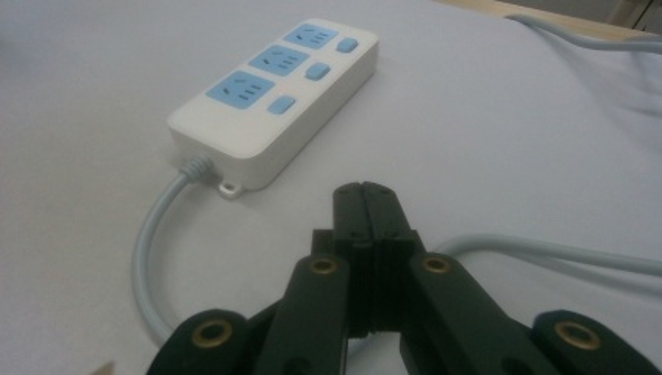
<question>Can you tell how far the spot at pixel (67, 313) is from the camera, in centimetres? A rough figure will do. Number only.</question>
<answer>16</answer>
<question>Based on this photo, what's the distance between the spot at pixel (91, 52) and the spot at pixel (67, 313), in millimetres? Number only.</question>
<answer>259</answer>
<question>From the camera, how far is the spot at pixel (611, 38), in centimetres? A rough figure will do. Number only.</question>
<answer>35</answer>
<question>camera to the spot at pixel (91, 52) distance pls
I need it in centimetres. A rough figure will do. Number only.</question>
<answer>31</answer>
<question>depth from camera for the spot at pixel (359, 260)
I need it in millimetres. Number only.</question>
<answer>82</answer>
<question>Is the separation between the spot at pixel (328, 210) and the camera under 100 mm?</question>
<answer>No</answer>
